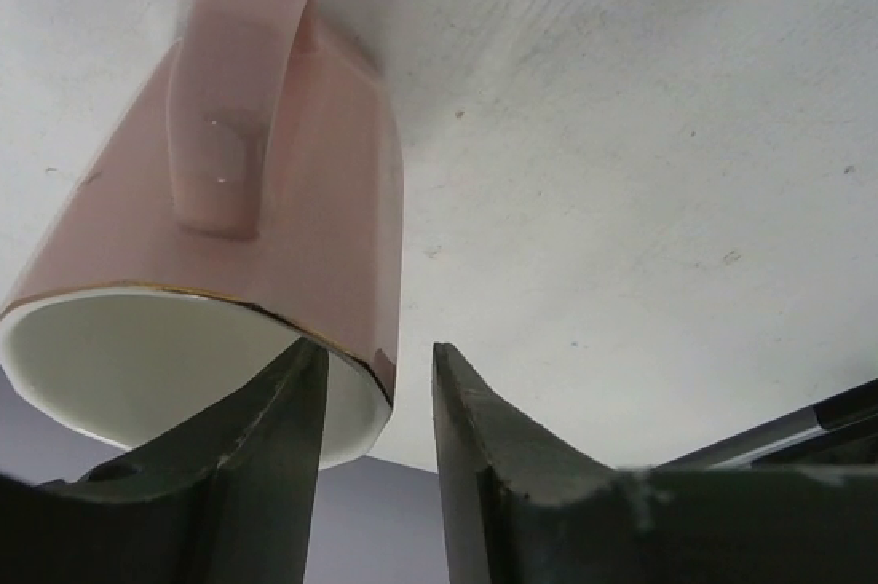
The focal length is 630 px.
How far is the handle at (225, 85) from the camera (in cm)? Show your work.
Real span: about 1.5 cm
Edge pixels: (173, 69), (277, 101)
Span in the image = sqrt((277 - 173)^2 + (101 - 69)^2) = 109 px
Depth = focal length * real span / span in the image = 630 * 1.5 / 109 = 8.7 cm
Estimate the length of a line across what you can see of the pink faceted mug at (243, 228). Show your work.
Real span: about 7.0 cm
Edge pixels: (107, 145), (397, 322)
Span in the image = sqrt((397 - 107)^2 + (322 - 145)^2) = 340 px
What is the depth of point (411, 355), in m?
0.332
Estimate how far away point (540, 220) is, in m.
0.243
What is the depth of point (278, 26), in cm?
9.1
